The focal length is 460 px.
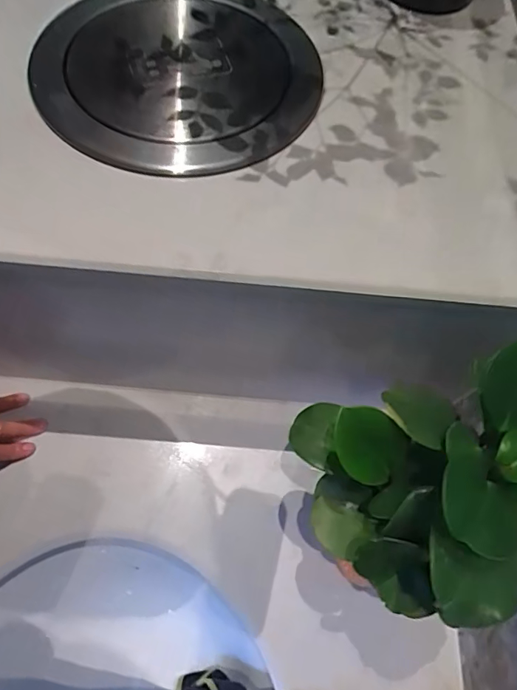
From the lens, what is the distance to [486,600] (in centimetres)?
24.8

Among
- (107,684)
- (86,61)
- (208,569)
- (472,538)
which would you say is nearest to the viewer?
(472,538)

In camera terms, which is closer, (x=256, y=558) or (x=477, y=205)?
(x=477, y=205)

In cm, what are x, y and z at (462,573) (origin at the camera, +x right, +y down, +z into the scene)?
(11.1, 12.5, 25.4)

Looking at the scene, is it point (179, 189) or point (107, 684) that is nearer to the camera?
point (179, 189)

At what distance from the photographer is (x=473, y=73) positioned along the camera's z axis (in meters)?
0.403

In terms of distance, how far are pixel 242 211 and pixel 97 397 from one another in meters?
0.291

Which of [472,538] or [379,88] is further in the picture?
[379,88]

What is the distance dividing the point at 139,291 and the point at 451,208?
0.286 metres

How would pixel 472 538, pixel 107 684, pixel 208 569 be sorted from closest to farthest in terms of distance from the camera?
pixel 472 538 → pixel 208 569 → pixel 107 684

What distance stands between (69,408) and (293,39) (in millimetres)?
422

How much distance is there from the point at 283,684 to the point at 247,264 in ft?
1.238

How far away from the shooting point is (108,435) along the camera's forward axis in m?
0.489

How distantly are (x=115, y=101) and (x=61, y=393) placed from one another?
0.305 metres

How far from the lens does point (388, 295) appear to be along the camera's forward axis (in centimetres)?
30.9

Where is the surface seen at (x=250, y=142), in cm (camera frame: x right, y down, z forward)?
(-0.6, -15.1, 34.2)

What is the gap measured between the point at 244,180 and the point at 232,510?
32.0 cm

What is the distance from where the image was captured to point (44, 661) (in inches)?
19.11

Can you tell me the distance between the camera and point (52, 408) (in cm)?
49.4

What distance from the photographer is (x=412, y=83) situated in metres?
0.386

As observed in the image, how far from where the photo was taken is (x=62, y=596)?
0.478m

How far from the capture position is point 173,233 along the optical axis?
307mm

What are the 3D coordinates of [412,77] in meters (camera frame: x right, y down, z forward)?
(0.129, -0.225, 0.391)
